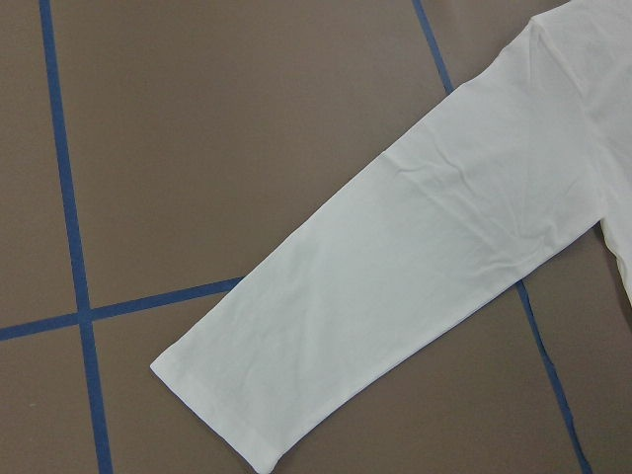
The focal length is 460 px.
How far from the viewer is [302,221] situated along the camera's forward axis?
0.440 m

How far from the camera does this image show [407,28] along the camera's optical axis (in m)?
0.527

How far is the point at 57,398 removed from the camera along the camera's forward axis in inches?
14.29

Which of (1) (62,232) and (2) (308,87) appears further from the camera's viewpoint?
(2) (308,87)

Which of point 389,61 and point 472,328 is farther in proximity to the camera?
point 389,61

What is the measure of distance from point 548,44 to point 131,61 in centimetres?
48.1

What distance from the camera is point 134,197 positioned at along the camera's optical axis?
0.418 meters

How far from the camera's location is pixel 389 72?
0.505 m

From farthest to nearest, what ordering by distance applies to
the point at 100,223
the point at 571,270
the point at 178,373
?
1. the point at 571,270
2. the point at 100,223
3. the point at 178,373

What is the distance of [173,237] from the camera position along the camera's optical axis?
41.4 centimetres

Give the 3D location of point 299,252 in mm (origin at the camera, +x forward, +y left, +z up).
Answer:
(429, 16, -12)

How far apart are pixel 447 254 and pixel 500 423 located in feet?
0.529

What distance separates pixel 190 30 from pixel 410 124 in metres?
0.251

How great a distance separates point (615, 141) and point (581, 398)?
29.7 centimetres

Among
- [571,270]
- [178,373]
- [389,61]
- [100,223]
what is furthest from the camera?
[389,61]

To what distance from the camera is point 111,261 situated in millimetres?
399

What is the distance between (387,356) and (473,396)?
0.288ft

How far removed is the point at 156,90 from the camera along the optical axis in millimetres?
451

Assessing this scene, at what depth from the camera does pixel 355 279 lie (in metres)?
0.430

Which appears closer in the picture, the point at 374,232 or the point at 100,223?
the point at 100,223

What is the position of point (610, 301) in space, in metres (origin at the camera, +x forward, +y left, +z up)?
(0.472, -0.303, -0.064)

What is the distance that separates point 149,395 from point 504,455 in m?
0.313

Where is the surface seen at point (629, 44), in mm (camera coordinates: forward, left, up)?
(582, -400, 249)
